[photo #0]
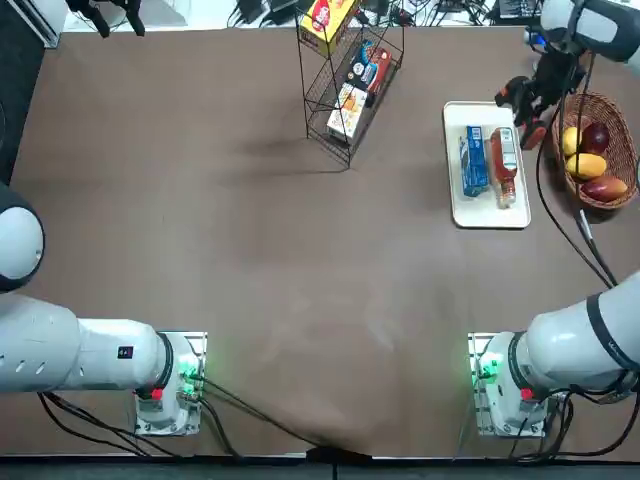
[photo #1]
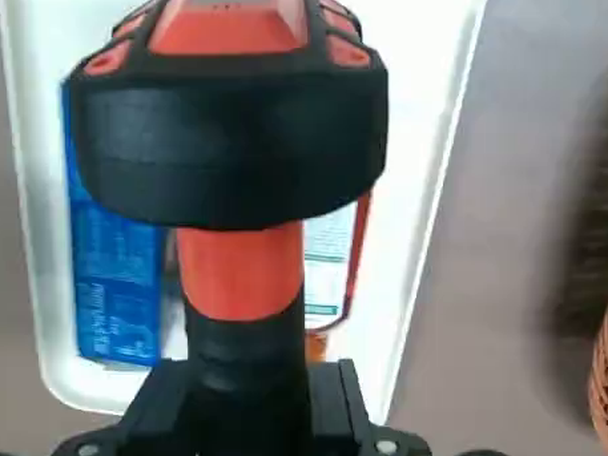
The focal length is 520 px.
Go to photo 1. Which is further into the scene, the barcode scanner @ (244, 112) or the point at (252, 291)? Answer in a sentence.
Measured from the camera, the farther of the barcode scanner @ (244, 112) and the point at (252, 291) is the point at (252, 291).

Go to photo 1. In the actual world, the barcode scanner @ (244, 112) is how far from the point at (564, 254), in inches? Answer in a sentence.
The distance of the barcode scanner @ (244, 112) from the point at (564, 254) is about 12.8 in.

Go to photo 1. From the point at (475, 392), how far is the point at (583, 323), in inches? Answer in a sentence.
In the real scene, the point at (475, 392) and the point at (583, 323) are separated by 3.6 in, point to point.

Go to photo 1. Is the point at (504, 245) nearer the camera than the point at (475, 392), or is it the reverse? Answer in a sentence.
In the comparison between the point at (504, 245) and the point at (475, 392), the closer to the camera is the point at (504, 245).

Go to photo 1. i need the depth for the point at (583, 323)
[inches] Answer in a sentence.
The point at (583, 323) has a depth from the camera of 14.3 in.

